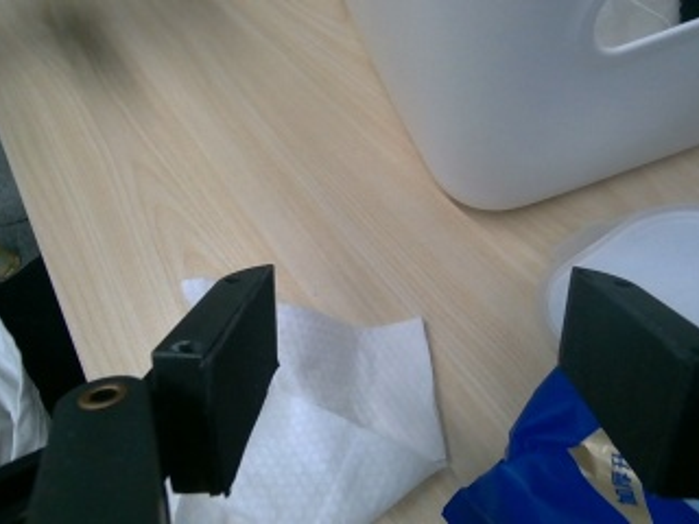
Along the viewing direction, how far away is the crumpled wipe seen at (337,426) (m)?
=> 0.190 m
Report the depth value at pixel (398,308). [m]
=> 0.209 m
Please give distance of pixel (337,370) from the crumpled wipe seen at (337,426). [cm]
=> 2.3 cm
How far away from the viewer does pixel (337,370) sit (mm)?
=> 202 mm
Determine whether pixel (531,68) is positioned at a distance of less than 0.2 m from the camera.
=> yes
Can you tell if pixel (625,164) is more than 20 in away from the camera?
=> no
